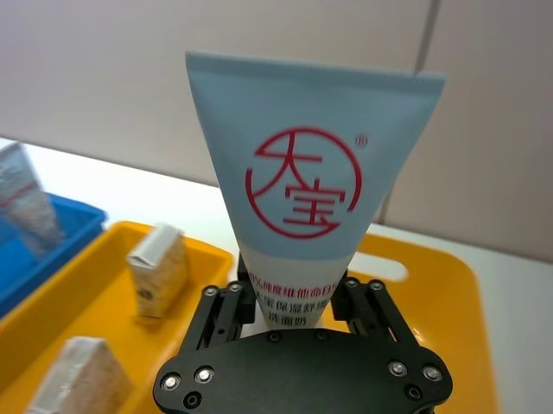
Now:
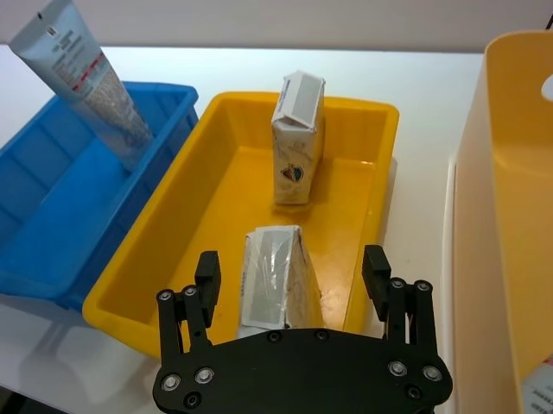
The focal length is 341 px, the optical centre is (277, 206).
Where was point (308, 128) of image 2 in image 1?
[151, 267]
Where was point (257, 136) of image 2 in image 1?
hidden
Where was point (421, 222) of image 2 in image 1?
hidden
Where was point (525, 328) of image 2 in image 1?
out of view
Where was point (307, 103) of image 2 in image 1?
[154, 249]
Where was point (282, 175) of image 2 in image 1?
[138, 294]
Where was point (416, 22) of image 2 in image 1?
hidden
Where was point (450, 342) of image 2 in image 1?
out of view
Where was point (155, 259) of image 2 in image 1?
[16, 345]
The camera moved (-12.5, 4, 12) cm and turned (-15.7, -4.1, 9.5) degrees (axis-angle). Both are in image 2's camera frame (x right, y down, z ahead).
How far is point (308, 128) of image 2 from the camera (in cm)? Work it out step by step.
In image 1: (151, 267)
Lens distortion: small
With the camera's turn undone = (151, 267) rotated by (15.7, 4.1, -9.5) degrees = (184, 190)
Parallax in x = 184 - 308 = -124 px
Pixels from centre = 184 - 277 = -93 px
Depth = (focal length * move right - pixels from centre * move ahead) / parallax = (341 * (-12.5) - (-93) * 12) / (-124) = (-4262.5 - (-1116)) / (-124) = -3146.5 / (-124) = 25.4 cm
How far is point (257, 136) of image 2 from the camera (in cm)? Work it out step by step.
In image 1: hidden, so can't triangulate
Depth by eye ~ 36.5 cm
